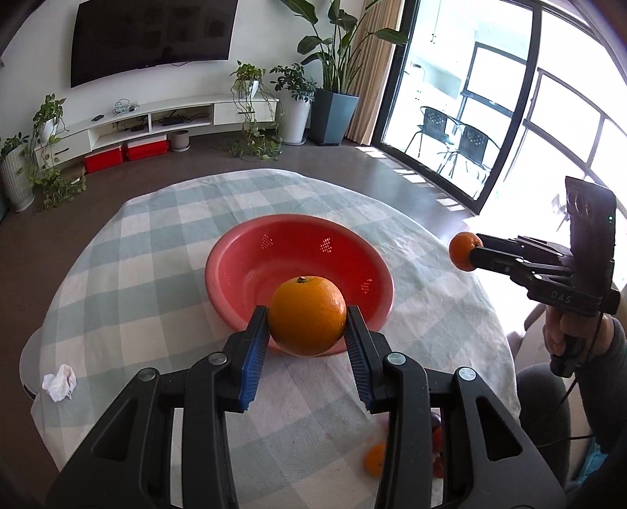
the red bowl at (250, 258) distance from viewpoint ... 32 cm
pixel (416, 245) distance from viewpoint ... 45 cm
pixel (215, 132) distance from viewpoint ... 200 cm
